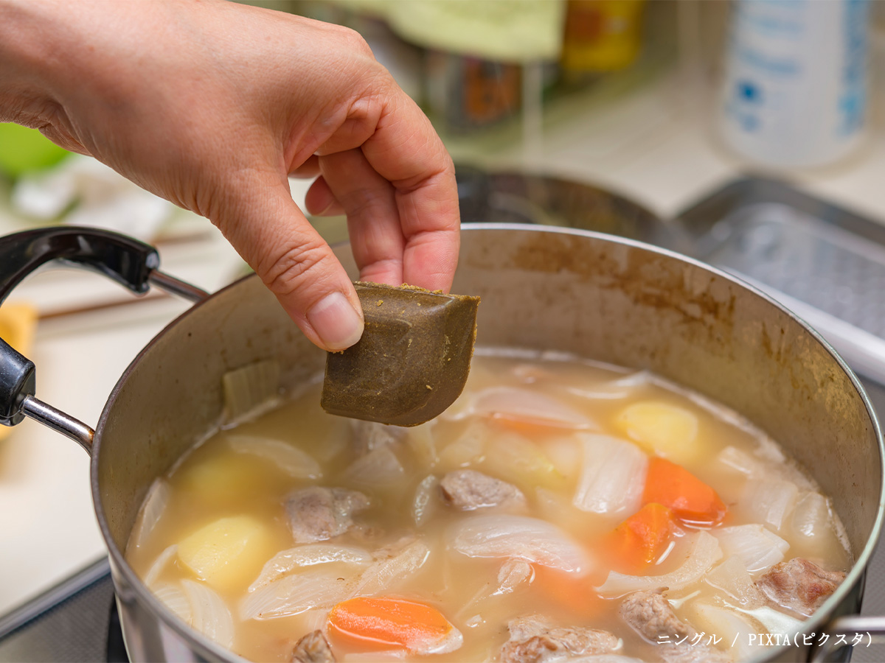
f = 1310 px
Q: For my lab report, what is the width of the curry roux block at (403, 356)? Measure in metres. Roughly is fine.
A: 0.05 m
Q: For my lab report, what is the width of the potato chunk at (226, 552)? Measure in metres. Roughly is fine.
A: 0.03 m
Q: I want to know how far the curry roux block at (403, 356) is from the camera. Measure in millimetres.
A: 401 mm
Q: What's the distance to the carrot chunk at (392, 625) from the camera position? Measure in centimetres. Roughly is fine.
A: 40 cm
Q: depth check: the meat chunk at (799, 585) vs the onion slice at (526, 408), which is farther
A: the onion slice
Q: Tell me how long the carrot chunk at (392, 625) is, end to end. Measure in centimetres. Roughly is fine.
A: 4 cm
